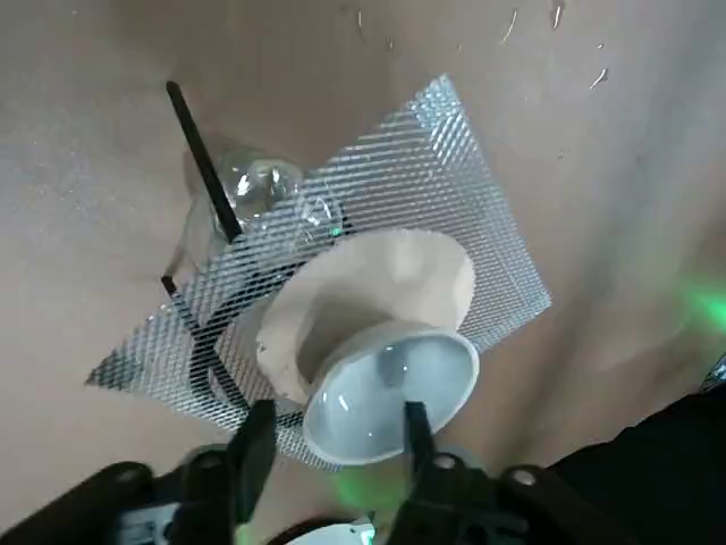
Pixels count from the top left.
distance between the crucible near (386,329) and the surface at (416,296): 2 cm
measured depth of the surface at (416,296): 15 cm
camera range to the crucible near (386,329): 14 cm
